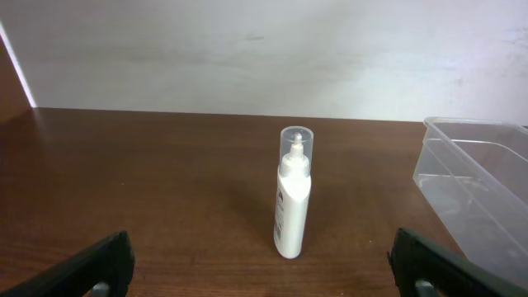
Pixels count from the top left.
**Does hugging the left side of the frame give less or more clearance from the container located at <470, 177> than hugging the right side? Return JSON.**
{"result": "more"}

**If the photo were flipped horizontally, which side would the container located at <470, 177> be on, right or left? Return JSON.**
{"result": "left"}

